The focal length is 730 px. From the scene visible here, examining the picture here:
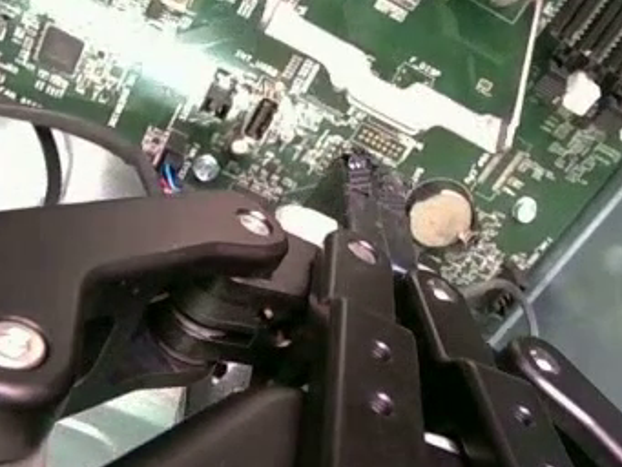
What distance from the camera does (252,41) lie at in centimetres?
20.3

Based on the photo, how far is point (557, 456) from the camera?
92mm

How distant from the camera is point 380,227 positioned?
14.5 cm

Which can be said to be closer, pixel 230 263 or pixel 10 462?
pixel 10 462

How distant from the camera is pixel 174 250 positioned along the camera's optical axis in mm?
100

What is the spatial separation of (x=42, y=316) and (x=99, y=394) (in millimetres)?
28

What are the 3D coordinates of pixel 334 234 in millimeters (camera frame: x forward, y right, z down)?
(127, 4, 0)

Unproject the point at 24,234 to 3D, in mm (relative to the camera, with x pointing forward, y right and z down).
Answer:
(87, -35, 0)

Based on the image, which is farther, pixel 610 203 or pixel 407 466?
pixel 610 203

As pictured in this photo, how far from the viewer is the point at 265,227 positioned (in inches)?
4.68

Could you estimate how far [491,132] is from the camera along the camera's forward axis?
0.22 m

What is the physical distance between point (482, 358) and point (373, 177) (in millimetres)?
60

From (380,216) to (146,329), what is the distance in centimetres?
5.8

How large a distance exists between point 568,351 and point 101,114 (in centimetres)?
15.4

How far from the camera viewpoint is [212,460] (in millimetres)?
74

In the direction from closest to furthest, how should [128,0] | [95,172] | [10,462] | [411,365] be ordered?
[10,462] < [411,365] < [128,0] < [95,172]

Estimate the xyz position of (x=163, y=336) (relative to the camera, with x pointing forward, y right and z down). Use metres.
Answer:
(0.112, -0.023, 0.016)

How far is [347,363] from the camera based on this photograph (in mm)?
89

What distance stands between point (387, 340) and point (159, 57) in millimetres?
134

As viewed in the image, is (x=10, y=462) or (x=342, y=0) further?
(x=342, y=0)

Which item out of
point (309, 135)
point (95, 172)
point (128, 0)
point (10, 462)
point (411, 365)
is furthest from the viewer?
point (95, 172)

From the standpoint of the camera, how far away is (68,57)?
0.20m

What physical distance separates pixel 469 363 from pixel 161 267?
1.82 inches
